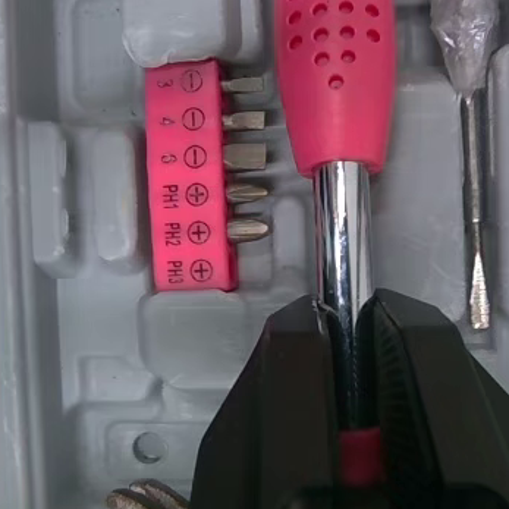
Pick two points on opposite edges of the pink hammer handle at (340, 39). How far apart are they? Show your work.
True span ~ 2.1 cm
Edge pixels: (276, 39), (393, 39)
Apparent span = 393 - 276 = 117 px
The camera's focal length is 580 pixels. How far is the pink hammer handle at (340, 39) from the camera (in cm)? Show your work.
Distance from the camera = focal length * true span / apparent span = 580 * 2.1 / 117 = 10.4 cm
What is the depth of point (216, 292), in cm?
12.0
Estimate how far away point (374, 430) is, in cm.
9.1
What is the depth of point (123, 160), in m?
0.121
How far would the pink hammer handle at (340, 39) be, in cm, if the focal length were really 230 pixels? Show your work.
Distance from the camera = focal length * true span / apparent span = 230 * 2.1 / 117 = 4.1 cm
